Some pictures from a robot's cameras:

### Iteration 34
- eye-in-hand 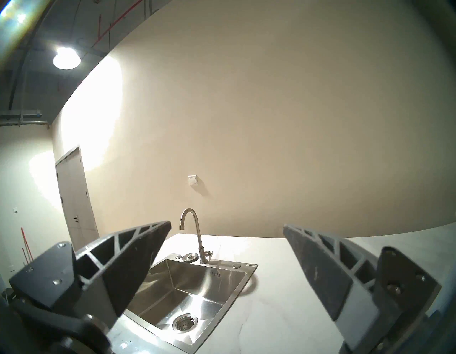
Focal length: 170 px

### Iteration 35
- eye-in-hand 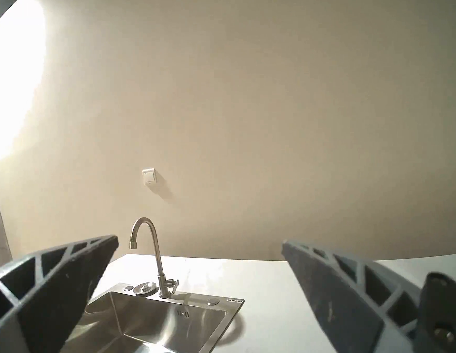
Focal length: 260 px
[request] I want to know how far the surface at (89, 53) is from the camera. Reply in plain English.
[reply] Roughly 138.2 centimetres.
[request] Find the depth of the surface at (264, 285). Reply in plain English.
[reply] Estimated at 81.4 centimetres.
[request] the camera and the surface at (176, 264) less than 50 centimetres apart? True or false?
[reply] False
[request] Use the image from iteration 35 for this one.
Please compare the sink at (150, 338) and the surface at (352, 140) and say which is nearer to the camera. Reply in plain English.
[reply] The nearer one is the sink at (150, 338).
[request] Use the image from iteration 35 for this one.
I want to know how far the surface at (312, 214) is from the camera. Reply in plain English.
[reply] The depth is 111.4 centimetres.
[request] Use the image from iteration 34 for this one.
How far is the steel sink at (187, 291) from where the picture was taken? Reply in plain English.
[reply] Its depth is about 84.9 centimetres.
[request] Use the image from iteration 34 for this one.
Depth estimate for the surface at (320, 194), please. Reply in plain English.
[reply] Around 101.8 centimetres.
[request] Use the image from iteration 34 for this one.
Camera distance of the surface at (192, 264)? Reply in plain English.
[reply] 82.5 centimetres or so.
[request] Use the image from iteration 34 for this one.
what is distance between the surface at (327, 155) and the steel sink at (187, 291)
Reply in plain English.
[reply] Straight line: 108.5 centimetres.
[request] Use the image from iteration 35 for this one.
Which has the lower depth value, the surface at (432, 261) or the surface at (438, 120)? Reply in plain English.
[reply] The surface at (432, 261) is nearer.
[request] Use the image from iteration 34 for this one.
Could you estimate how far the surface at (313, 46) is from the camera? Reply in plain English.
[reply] Approximately 91.4 centimetres.
